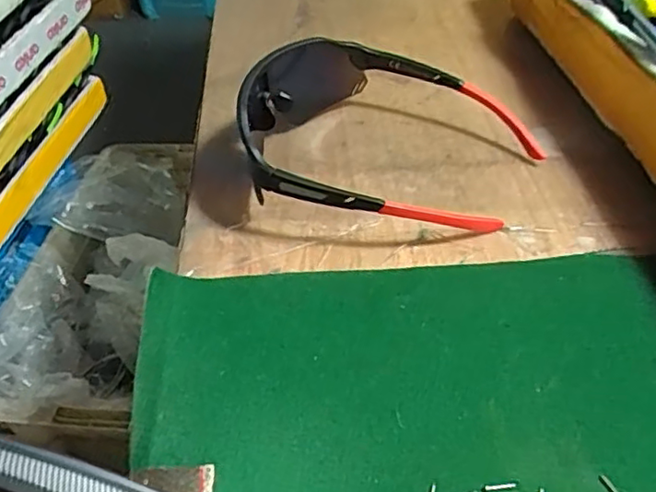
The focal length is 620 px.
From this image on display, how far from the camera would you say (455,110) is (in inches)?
17.07

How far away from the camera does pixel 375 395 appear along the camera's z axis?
0.894 ft

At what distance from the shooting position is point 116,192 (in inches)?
41.29

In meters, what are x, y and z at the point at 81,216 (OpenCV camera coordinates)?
(-0.404, -0.049, 1.020)

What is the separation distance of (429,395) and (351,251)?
0.098 meters

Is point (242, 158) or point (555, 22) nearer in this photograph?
point (242, 158)

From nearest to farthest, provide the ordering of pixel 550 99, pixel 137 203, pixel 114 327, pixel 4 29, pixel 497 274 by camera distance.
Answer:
pixel 497 274, pixel 550 99, pixel 4 29, pixel 114 327, pixel 137 203

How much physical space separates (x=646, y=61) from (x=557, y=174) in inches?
3.10

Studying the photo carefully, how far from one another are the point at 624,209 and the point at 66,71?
92.7 cm

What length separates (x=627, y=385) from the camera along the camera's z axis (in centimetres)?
27.0

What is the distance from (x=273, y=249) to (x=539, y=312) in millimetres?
143

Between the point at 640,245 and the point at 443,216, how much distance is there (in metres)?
0.108

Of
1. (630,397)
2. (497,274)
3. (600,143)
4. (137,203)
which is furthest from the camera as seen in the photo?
(137,203)

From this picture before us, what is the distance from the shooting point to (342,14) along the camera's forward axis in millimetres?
552

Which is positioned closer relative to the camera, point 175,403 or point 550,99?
point 175,403

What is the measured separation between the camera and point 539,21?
0.487 m

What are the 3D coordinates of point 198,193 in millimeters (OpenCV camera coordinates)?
(-79, -32, 382)

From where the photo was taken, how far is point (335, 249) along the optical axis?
0.344 m

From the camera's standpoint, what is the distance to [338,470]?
0.247 meters

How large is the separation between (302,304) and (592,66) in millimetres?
267

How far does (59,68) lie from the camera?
3.295 ft

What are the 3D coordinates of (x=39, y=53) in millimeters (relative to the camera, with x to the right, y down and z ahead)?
(-413, -275, 890)
